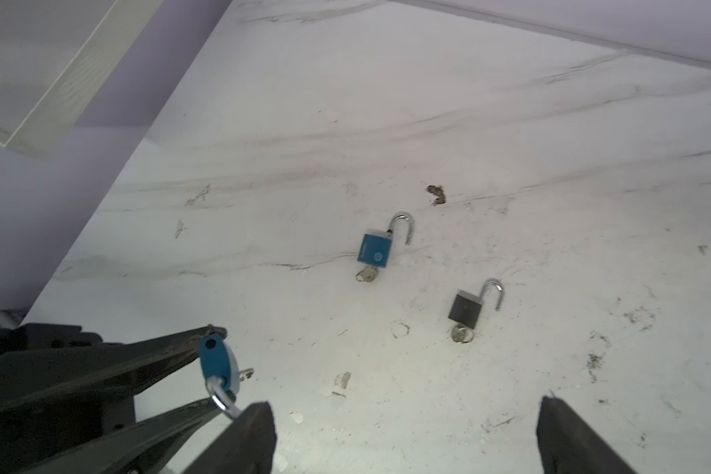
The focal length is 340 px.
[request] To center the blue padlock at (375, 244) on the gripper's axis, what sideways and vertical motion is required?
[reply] left: 29 mm, down: 132 mm
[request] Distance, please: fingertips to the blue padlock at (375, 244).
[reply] 346 mm
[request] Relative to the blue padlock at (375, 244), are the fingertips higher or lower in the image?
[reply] lower
